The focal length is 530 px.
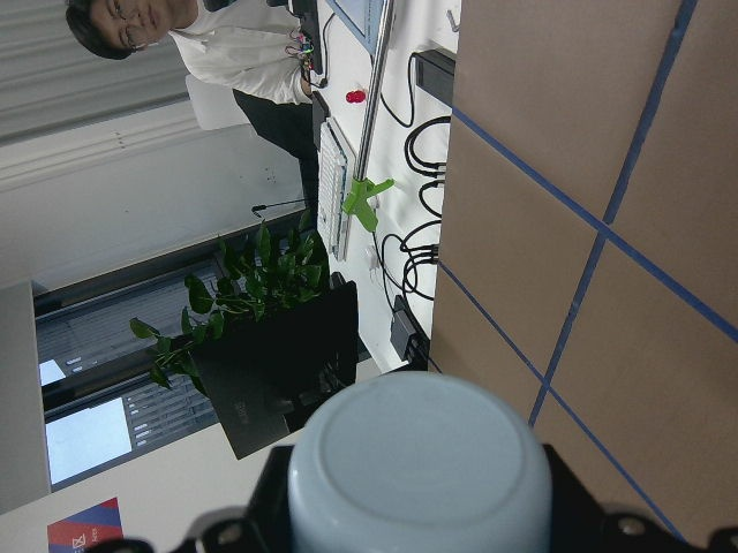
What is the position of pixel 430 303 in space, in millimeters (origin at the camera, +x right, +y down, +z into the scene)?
(107, 58, 1029)

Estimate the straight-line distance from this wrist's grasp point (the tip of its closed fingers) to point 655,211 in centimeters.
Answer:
33.9

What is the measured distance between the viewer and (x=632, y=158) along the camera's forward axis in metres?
0.411

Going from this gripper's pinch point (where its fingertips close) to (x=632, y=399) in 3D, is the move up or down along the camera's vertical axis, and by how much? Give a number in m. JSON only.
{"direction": "down", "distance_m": 0.060}

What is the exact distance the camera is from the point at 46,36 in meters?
2.823

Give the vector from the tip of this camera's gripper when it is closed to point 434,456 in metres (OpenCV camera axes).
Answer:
(0.002, -0.019, -0.040)

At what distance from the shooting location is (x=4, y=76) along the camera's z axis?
2.850m

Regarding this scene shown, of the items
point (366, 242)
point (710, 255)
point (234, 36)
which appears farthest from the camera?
point (234, 36)

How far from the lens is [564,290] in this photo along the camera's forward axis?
1.778ft

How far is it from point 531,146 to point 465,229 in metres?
0.185

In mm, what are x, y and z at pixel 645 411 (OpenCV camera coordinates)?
(252, 129, 497)

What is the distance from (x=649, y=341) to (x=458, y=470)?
409 millimetres

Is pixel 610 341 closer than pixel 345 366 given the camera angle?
Yes

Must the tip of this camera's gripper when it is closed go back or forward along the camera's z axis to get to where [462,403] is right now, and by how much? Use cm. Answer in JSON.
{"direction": "back", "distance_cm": 2.6}

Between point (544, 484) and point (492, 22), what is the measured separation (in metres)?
0.477

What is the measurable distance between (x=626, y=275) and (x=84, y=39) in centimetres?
134.6

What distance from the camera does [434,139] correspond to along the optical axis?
775 millimetres

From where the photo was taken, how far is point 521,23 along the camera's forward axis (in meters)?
0.465

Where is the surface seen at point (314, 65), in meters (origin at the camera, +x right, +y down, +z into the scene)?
(-0.129, -0.442, 1.129)

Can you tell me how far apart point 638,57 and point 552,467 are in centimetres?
34.4

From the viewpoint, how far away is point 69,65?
2.948m

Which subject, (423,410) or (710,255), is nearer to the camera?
(423,410)

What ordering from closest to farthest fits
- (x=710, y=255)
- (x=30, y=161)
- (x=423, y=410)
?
(x=423, y=410), (x=710, y=255), (x=30, y=161)

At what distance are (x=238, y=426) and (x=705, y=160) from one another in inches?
39.23

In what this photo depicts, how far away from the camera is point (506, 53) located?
0.495m

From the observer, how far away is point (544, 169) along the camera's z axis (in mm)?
506

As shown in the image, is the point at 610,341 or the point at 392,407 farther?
the point at 610,341
